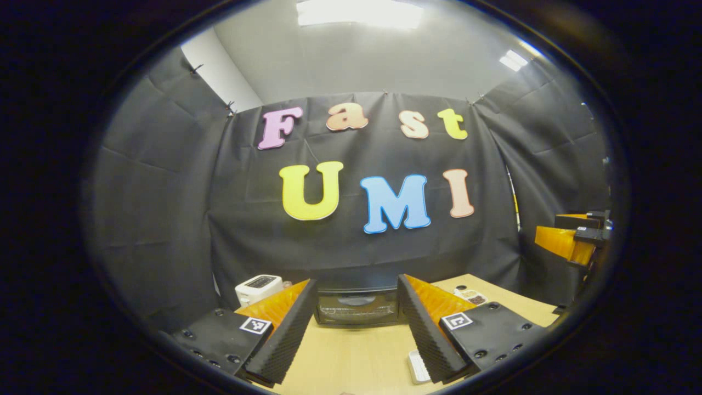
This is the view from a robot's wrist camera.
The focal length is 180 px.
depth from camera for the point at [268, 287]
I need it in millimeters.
546 millimeters

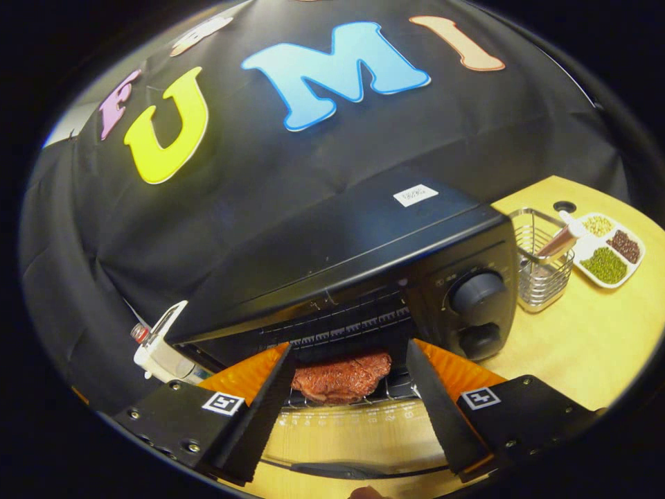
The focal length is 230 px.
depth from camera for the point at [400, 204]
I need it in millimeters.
166 millimeters

